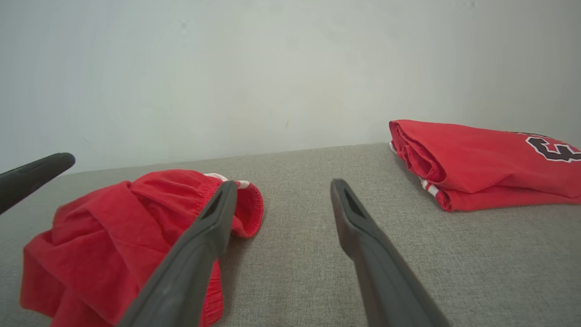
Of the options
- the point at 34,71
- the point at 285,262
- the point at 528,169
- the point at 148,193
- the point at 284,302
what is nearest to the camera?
the point at 148,193

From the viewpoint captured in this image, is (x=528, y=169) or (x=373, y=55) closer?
(x=528, y=169)

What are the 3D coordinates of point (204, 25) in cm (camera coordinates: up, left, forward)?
(28.3, 17.7, 47.8)

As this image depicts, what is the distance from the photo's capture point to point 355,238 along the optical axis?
8.0 cm

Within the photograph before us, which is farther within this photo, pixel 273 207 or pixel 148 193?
pixel 273 207

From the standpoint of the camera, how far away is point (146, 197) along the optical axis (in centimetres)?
15.5

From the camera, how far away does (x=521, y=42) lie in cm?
42.0

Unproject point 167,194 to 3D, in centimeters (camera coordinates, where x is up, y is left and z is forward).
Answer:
(-2.2, 8.6, 16.6)

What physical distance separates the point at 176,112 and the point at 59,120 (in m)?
0.362

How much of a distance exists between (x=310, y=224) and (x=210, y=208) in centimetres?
16.6

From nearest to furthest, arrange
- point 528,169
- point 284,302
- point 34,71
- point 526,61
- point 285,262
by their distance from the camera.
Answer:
1. point 284,302
2. point 285,262
3. point 528,169
4. point 526,61
5. point 34,71

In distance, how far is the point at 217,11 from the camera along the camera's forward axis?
463mm

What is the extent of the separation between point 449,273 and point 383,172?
0.149 meters

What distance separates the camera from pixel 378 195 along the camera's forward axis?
10.56 inches

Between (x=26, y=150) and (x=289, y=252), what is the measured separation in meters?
0.946

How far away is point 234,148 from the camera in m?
0.602

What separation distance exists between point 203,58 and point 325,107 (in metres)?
0.287

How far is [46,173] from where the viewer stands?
15.2 centimetres

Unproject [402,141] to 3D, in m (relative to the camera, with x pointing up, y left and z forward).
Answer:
(0.029, -0.151, 0.317)

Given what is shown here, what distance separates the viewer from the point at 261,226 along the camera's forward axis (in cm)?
24.9

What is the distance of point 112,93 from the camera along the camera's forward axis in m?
0.569

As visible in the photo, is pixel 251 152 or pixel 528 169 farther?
pixel 251 152

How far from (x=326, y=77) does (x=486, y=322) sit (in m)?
0.456
